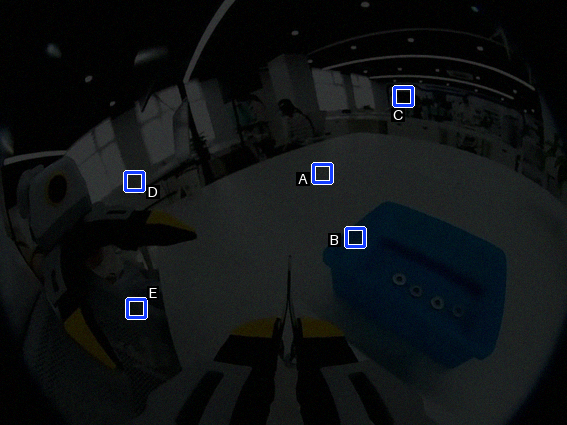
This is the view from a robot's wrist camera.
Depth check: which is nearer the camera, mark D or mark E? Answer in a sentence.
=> Between mark E and mark D, the nearer to the camera turns out to be mark E.
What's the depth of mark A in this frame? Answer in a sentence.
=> Along the camera's viewing axis, mark A is 0.470 meters out.
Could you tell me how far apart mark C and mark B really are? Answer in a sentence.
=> Measured in 3D, the distance from mark C to mark B is 5.950 meters.
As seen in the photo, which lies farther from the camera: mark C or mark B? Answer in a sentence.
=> Of mark C and mark B, the more distant from the viewpoint is mark C.
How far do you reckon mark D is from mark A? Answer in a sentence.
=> Mark A lies at a distance from mark D of about 4.323 meters.
